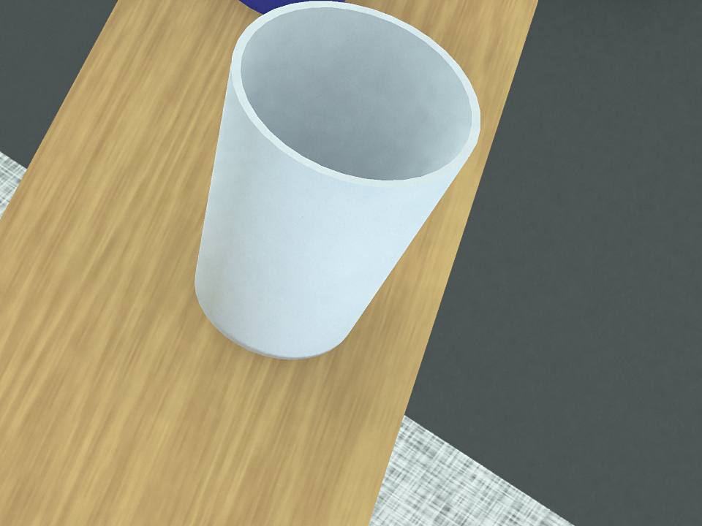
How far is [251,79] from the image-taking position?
759mm

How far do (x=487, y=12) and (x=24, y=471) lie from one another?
312 mm

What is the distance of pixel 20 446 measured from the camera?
73.5 cm

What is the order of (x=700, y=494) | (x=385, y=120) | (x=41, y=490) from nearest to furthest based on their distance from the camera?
1. (x=41, y=490)
2. (x=385, y=120)
3. (x=700, y=494)

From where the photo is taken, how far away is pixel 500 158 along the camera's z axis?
2.837 metres

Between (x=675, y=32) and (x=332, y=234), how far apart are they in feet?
7.958

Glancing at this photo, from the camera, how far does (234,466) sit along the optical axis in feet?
2.474

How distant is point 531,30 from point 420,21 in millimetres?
2109

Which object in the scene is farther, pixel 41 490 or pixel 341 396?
pixel 341 396

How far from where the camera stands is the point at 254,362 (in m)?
0.786

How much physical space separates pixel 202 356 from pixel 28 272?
0.213 feet

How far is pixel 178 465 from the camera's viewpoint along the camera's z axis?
0.748 m

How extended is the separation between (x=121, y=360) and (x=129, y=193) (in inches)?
2.98

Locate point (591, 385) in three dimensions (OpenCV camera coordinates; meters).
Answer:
(0.270, 0.138, 2.632)

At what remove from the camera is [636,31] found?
3076 millimetres

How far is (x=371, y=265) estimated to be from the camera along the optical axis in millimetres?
752

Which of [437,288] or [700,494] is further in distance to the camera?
[700,494]

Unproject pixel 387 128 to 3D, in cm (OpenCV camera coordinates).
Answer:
(1.2, -4.5, 78.5)

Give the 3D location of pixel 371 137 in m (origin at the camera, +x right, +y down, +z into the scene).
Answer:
(0.007, -0.042, 0.790)

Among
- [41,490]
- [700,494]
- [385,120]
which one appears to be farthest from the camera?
[700,494]

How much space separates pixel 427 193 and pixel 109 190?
14.3 cm

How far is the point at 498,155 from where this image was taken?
2840mm
